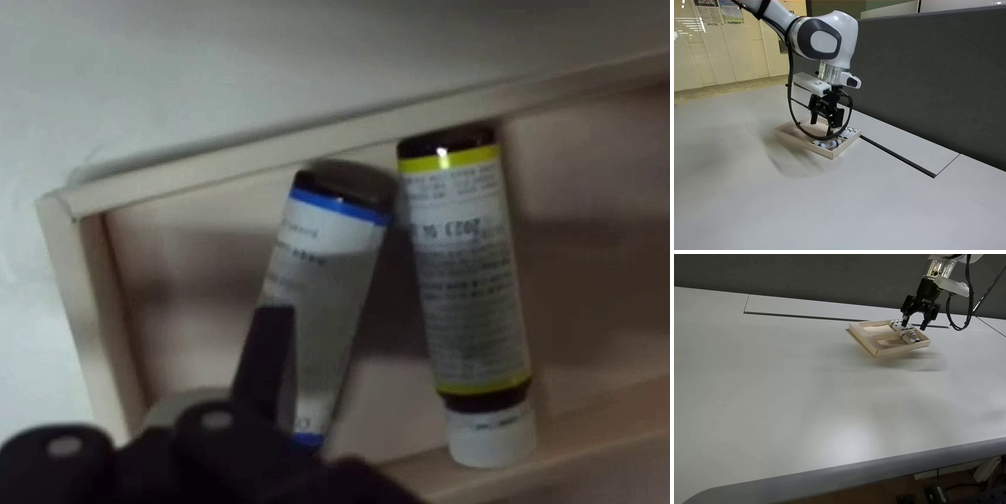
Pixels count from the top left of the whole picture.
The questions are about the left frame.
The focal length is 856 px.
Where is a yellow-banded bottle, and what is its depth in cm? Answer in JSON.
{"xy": [468, 276], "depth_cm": 19.2}
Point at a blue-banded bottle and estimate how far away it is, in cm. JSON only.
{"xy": [332, 276], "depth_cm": 18.8}
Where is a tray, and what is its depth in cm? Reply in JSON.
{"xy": [273, 154], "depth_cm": 19.3}
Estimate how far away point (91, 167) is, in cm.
20.0
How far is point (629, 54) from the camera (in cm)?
21.4
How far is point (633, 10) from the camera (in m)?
0.213
